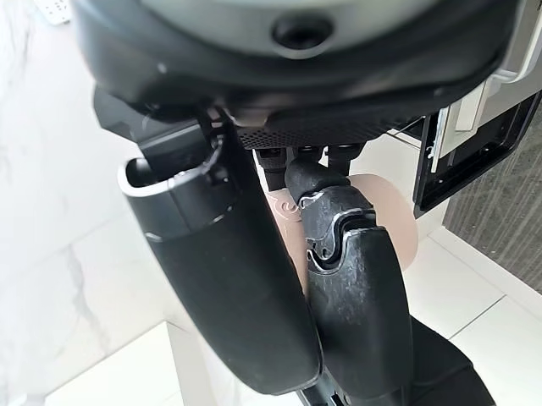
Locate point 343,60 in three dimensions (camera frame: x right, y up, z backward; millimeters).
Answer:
(14, 29, -49)

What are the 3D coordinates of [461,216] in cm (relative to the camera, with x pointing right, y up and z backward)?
(83.4, -2.2, -111.9)

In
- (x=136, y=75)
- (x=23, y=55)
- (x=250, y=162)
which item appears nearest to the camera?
(x=136, y=75)

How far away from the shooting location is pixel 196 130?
0.06 meters

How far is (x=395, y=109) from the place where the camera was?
0.06 metres

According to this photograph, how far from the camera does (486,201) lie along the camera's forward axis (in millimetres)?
962

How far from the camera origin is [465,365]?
0.434 ft

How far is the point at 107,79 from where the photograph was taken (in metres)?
0.05

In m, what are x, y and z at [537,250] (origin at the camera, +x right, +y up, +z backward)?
(0.936, -0.139, -0.885)

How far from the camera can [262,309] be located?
0.07 meters

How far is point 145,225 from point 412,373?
0.13 m

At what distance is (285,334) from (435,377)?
0.336 feet

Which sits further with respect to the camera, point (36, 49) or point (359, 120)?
point (36, 49)

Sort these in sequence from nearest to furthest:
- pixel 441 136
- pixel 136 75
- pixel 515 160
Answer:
pixel 136 75 → pixel 441 136 → pixel 515 160

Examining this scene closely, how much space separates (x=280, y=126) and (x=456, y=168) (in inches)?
16.66

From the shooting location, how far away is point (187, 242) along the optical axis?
6.1 centimetres

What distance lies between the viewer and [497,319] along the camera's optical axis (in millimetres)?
888

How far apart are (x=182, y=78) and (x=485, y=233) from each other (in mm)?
1350

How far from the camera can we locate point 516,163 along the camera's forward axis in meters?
0.80

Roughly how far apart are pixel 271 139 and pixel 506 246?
130.2cm

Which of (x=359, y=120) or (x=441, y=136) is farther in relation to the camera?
(x=441, y=136)

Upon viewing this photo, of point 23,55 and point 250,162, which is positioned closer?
point 250,162

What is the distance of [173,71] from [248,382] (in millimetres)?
85
